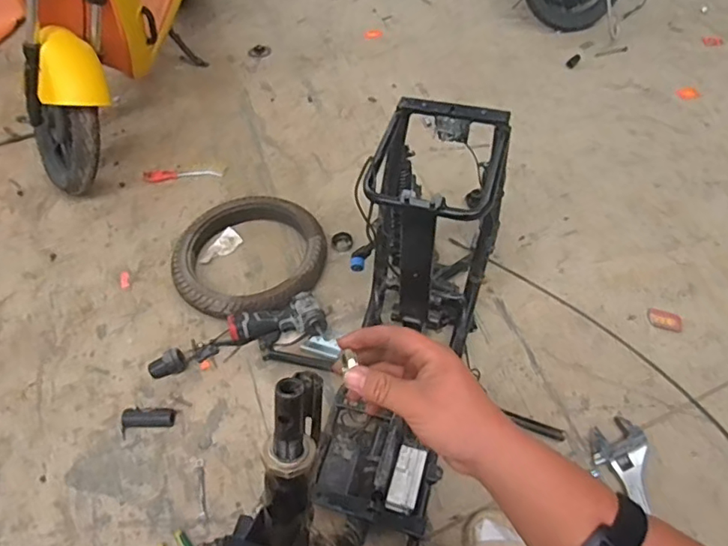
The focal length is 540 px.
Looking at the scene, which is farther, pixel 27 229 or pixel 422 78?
pixel 422 78

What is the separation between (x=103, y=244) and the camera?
1.400 meters

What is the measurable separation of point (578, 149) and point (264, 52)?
1142 millimetres

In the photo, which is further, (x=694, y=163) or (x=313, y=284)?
(x=694, y=163)

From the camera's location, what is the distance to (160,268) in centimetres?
134.2

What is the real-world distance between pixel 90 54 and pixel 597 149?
1.387m

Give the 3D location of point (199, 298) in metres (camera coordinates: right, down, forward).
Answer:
(-0.371, 0.058, 1.219)

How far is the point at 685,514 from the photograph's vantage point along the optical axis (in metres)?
0.939

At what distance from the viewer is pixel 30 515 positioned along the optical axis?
3.226ft

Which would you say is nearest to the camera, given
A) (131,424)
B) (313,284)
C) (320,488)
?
(320,488)

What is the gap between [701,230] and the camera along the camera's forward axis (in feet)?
4.346

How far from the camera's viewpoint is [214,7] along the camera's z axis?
2.128 meters

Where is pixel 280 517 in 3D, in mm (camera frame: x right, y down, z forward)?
(-74, 216, 477)

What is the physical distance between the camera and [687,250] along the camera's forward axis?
129.3 centimetres

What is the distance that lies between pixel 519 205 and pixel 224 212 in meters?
0.765

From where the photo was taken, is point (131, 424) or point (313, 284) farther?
point (313, 284)

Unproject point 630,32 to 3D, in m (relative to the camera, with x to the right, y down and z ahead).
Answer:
(0.940, -0.846, 1.908)

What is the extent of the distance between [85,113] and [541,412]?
125.8 centimetres

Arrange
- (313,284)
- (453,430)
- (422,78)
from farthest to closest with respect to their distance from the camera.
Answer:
(422,78) → (313,284) → (453,430)

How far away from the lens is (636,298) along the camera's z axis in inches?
48.54

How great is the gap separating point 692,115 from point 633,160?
0.299 meters

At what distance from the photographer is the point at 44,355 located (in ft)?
3.921

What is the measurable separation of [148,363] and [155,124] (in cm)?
88.4
